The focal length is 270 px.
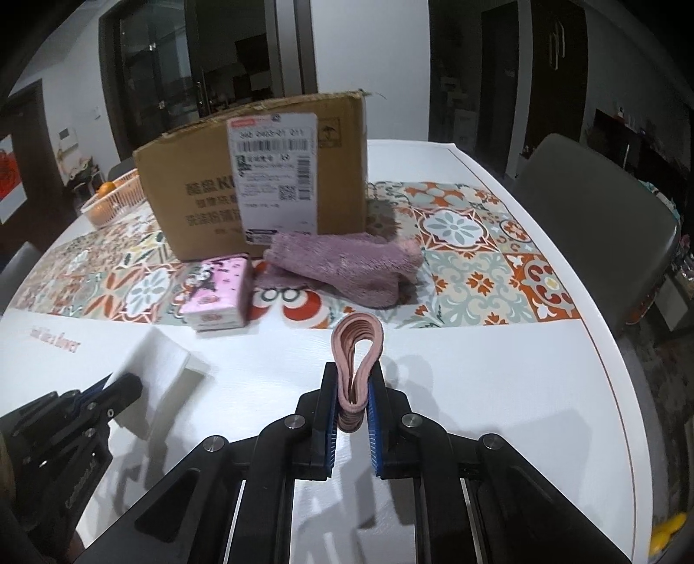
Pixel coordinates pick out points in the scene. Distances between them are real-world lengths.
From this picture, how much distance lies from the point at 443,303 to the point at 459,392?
3.13 inches

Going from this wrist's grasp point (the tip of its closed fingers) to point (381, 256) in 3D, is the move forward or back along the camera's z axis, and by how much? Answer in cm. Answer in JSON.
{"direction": "forward", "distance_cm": 5.0}

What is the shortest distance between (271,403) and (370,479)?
8.0 centimetres

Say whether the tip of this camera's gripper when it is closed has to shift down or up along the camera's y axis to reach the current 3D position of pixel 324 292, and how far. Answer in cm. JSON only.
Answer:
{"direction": "up", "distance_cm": 4.2}

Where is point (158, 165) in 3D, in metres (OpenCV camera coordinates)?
(-0.183, -0.127, 0.182)

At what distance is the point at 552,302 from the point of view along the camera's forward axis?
0.672 feet

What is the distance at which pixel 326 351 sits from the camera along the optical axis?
18.9 centimetres

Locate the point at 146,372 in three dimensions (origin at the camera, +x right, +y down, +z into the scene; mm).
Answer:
(-140, 50, 139)

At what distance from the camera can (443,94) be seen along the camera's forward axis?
2.604 meters

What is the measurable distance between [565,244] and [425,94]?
49.02 inches

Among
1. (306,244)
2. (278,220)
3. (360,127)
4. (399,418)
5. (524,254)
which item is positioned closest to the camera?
(399,418)

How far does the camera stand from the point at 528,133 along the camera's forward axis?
5.337 feet

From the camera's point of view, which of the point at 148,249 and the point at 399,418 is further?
the point at 148,249

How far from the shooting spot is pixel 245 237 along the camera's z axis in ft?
0.799

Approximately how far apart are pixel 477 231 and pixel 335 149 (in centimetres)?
19.8

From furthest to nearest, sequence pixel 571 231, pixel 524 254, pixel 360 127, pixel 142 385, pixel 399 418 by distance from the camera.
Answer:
pixel 571 231
pixel 524 254
pixel 360 127
pixel 142 385
pixel 399 418

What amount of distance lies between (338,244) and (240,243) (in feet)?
0.374

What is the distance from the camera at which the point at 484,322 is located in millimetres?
196

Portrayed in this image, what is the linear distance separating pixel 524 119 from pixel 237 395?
271.8 centimetres

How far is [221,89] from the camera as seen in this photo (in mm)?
2543

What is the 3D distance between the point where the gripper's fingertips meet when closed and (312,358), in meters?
0.063

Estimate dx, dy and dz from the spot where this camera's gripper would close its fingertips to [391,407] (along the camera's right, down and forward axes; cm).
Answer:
(1.2, -0.1, -4.8)

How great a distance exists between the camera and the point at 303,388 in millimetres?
169

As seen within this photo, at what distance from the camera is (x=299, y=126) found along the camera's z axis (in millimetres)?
164

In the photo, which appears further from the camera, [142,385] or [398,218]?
[398,218]

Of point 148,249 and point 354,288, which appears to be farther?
point 148,249

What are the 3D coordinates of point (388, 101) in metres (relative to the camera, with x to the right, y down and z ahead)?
(0.198, -1.025, 1.102)
